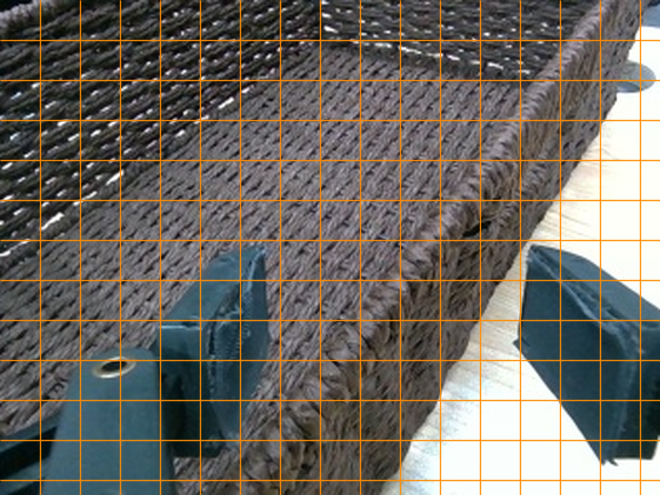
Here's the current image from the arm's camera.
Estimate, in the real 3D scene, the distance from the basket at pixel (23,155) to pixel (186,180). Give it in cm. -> 8.6
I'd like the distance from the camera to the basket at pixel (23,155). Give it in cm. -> 25.2
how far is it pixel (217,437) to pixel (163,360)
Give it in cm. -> 1.5
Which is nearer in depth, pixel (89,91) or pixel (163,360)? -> pixel (163,360)
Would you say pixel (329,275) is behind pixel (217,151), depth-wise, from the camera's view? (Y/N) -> N
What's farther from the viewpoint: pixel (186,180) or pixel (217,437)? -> pixel (186,180)
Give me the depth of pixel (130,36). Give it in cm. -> 27.6
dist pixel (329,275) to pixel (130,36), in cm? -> 19.1
